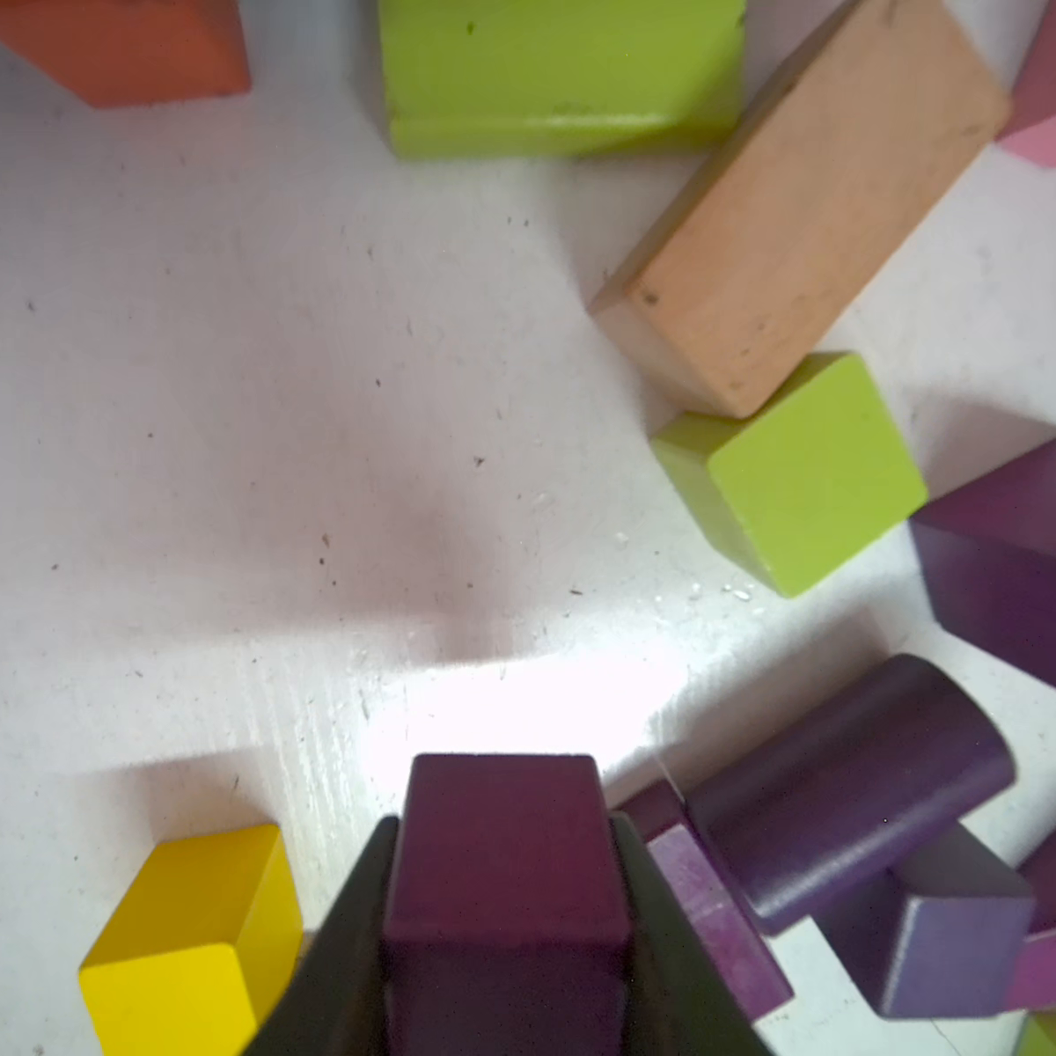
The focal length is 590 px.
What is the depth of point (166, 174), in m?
0.107
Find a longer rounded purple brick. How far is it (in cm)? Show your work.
Location: (855, 786)
Endpoints: (727, 870), (975, 705)
Span in pixels = √((975 - 727)² + (870 - 705)²) = 298 px
Physical span ≈ 5.7 cm
Distance = focal length × physical span / span in pixels = 590 × 5.7 / 298 = 11.3 cm
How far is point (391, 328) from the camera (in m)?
0.115
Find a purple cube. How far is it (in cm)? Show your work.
Location: (732, 940)
Endpoints: (643, 790), (775, 1009)
Span in pixels = √((775 - 643)² + (1009 - 790)²) = 256 px
Physical span ≈ 6.0 cm
Distance = focal length × physical span / span in pixels = 590 × 6.0 / 256 = 13.8 cm
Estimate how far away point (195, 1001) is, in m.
0.111
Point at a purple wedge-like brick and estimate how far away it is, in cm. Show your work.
Location: (509, 907)
Endpoints: (387, 905), (627, 905)
Span in pixels = 627 - 387 = 240 px
Physical span ≈ 3.0 cm
Distance = focal length × physical span / span in pixels = 590 × 3.0 / 240 = 7.4 cm
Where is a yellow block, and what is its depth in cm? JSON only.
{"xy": [187, 970], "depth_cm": 11.0}
